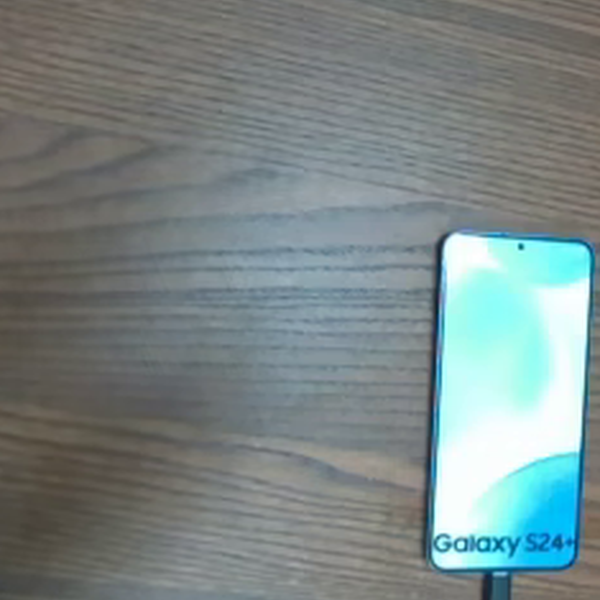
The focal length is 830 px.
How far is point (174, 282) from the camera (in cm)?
36.3
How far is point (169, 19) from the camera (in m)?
0.358
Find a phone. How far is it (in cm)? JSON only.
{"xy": [517, 279], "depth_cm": 38.4}
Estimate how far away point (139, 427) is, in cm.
36.3
